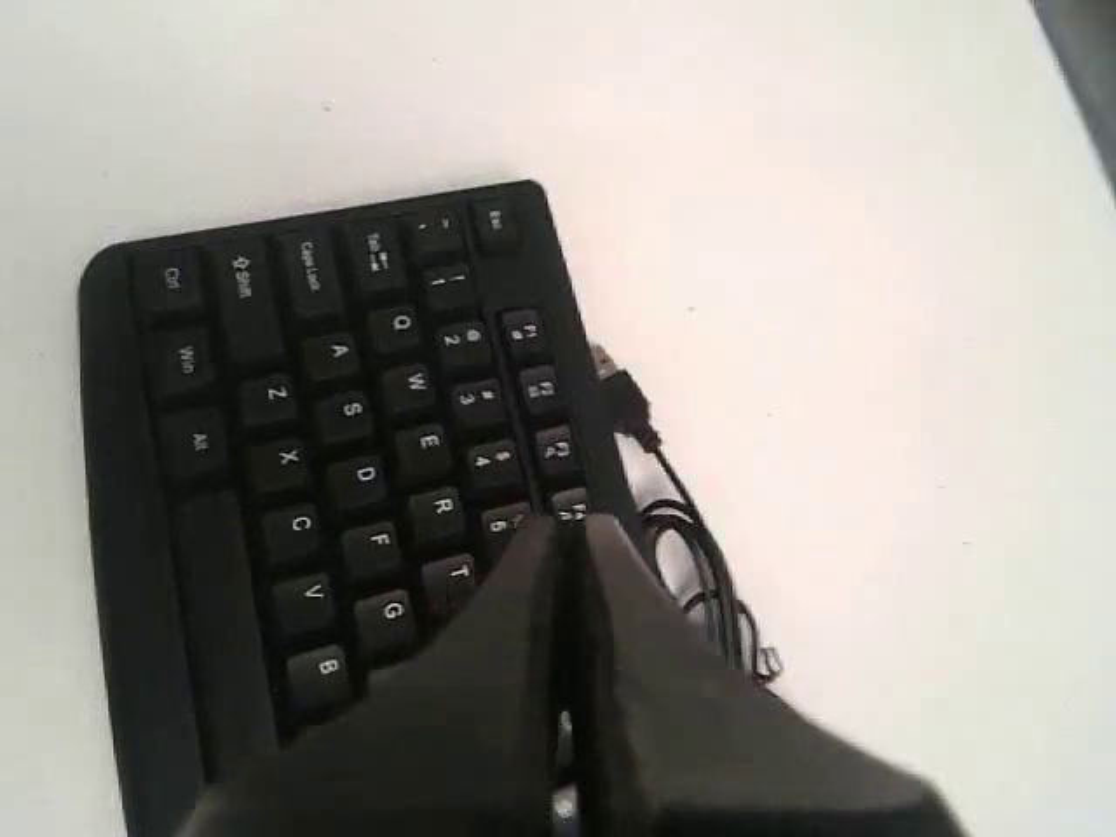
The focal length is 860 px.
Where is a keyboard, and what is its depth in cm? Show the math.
Pixel: (335, 401)
Endpoints: (93, 548), (620, 466)
Size in pixels = sqrt((620 - 93)^2 + (548 - 466)^2) = 533 px
Physical size: about 14.3 cm
Depth = focal length * physical size / size in pixels = 860 * 14.3 / 533 = 23.1 cm
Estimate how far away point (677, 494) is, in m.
0.277
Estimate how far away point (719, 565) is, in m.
0.256
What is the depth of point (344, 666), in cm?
22.1
